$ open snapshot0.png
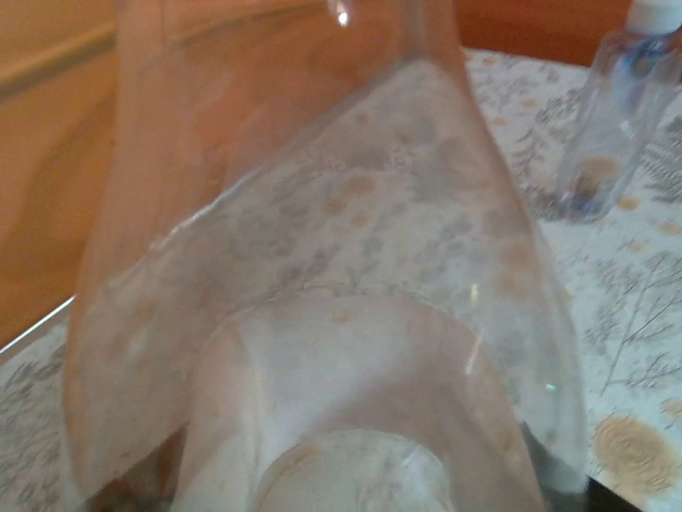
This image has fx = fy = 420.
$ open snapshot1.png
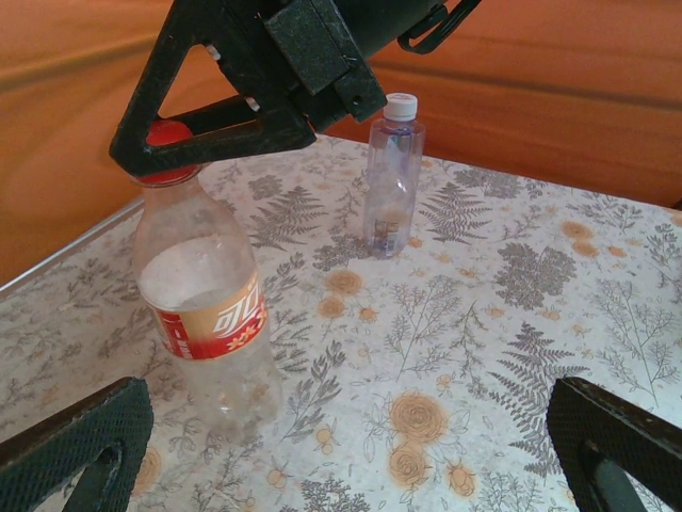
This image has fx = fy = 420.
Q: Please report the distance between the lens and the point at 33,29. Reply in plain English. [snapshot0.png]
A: It's about 341 mm away.
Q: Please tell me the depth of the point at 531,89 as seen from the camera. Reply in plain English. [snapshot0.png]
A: 555 mm from the camera.
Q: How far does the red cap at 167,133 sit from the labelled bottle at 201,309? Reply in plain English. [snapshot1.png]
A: approx 91 mm
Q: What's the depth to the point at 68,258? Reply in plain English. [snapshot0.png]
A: 431 mm, roughly.
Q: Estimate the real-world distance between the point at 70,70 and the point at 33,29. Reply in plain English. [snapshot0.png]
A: Straight line: 38 mm.
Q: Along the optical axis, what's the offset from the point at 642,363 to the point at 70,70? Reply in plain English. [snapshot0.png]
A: About 76 mm further away.
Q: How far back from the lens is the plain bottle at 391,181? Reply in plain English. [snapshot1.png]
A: 437 mm or so.
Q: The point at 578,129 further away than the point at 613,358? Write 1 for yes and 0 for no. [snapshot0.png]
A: 1
